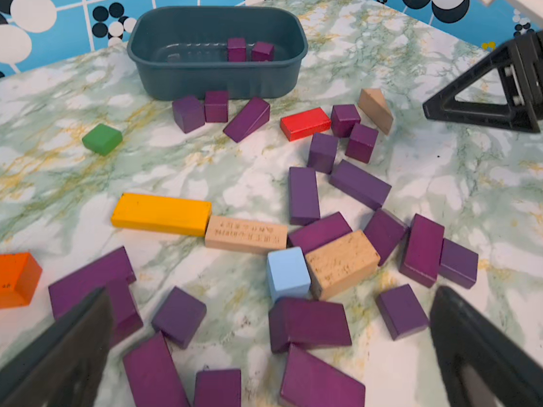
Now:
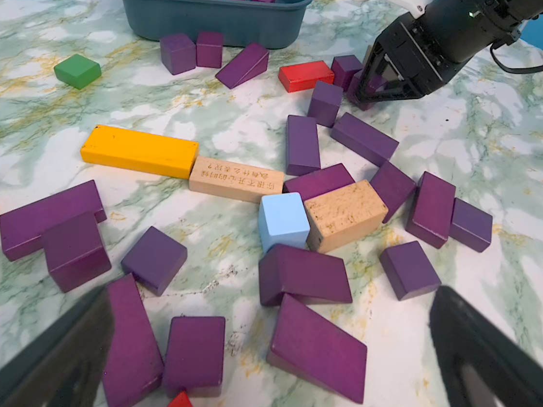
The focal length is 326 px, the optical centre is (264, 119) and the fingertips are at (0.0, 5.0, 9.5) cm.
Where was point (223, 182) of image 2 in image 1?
[234, 239]
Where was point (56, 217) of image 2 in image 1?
[95, 283]
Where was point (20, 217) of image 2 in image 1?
[66, 286]
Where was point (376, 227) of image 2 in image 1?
[372, 271]
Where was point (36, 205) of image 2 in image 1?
[78, 274]
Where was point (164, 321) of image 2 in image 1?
[191, 373]
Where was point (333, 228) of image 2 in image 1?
[331, 279]
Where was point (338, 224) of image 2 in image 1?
[335, 275]
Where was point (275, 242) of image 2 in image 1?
[280, 295]
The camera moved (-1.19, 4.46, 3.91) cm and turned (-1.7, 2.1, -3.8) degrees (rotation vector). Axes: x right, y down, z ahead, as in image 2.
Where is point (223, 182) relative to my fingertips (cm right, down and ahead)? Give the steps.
In image 1: (234, 239)
Lens distortion: small, but non-square pixels can throw off triangulation
Depth by eye ≈ 26.3 cm
Right of the camera ≈ -3.3 cm
Down from the camera ≈ 4.8 cm
Offset = (right, down, depth) − fingertips = (-3.3, 4.8, 26.3) − (0.0, 5.0, 9.5) = (-3.3, -0.2, 16.8) cm
Would closing now pinch that exact spot? no
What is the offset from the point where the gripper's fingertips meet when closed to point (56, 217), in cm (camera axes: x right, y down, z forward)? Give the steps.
In image 1: (95, 283)
Lens distortion: small, but non-square pixels can throw off triangulation
Depth by eye ≈ 22.3 cm
Right of the camera ≈ -14.3 cm
Down from the camera ≈ 6.3 cm
Offset = (right, down, depth) − fingertips = (-14.3, 6.3, 22.3) − (0.0, 5.0, 9.5) = (-14.3, 1.3, 12.8) cm
Would closing now pinch that exact spot? no
